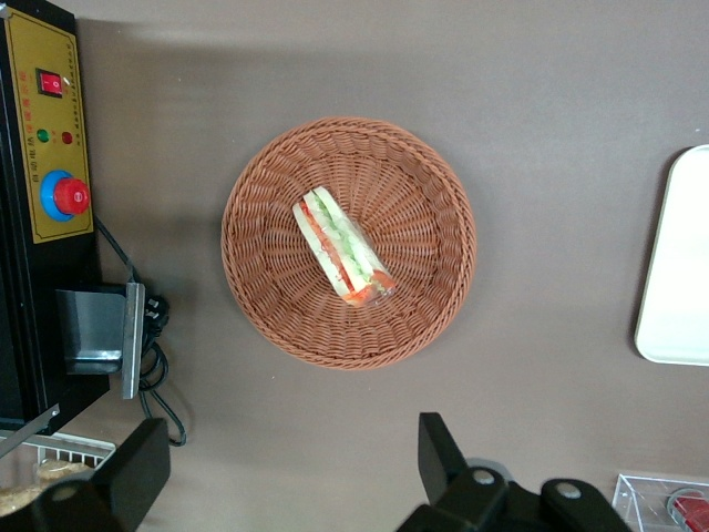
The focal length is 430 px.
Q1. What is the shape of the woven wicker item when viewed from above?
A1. The woven wicker item is round.

Q2. What's the depth to the basket @ (427, 316)?
A2. 20.2 inches

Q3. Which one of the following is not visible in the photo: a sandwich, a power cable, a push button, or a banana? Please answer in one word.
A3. Banana

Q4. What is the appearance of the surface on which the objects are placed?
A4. The objects are placed on a plain, smooth grey surface.

Q5. Compute the norm of the vector from the basket @ (427, 316) to pixel (225, 356).
A5. 11.2 inches

Q6. Camera-to-pixel (397, 44) range?
A6. 19.1 inches

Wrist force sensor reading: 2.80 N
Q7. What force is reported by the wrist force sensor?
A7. The wrist force sensor reports a force of 2.80 N.

